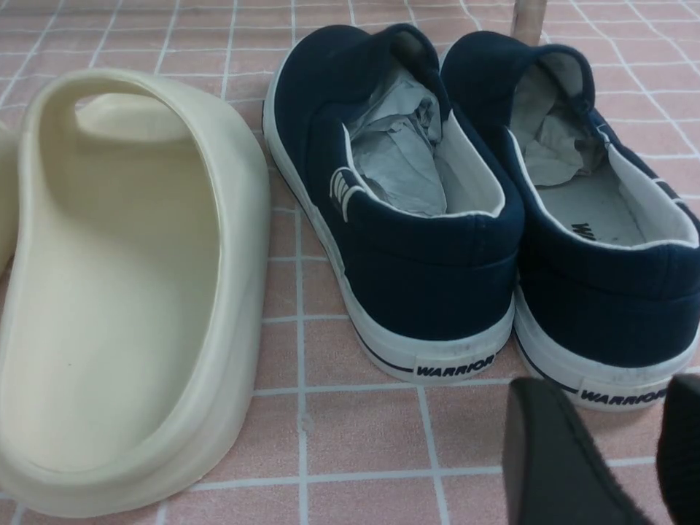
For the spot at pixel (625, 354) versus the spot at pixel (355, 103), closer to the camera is the spot at pixel (625, 354).
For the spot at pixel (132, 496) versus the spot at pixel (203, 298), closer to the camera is the spot at pixel (132, 496).
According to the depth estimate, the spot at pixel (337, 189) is 10.1 inches from the camera.
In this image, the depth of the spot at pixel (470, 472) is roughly 9.4 inches.
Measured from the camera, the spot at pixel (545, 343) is 10.1 inches away.
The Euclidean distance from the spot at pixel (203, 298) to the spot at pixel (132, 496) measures 3.7 inches.
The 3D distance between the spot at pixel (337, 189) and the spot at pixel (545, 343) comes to 3.9 inches.
